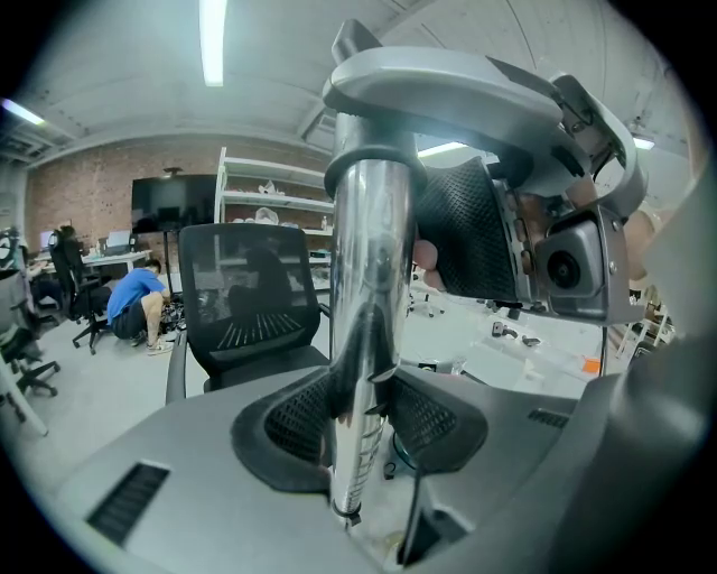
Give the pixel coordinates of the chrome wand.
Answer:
(369, 279)

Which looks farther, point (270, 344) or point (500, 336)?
point (500, 336)

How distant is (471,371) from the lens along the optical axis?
1197 millimetres

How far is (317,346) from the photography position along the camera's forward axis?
1524 mm

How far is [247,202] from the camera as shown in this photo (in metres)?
2.343

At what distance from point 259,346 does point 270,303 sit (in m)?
0.185

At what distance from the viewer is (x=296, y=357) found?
2.253 feet

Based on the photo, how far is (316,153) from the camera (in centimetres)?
281.4

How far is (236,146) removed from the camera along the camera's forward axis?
2013mm

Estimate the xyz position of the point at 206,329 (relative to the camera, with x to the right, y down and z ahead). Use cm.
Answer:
(-49.7, 14.8, 44.9)

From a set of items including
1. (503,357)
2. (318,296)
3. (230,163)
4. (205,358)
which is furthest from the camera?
(318,296)

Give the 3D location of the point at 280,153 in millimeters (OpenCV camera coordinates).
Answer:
(-1362, -2368, 2462)

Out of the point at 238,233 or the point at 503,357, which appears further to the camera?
the point at 503,357

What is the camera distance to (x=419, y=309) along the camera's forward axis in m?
2.723

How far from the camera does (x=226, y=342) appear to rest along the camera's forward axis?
504mm

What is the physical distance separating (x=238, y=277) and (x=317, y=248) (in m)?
2.804

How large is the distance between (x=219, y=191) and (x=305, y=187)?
1.588 m

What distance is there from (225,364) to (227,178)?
118.10 inches
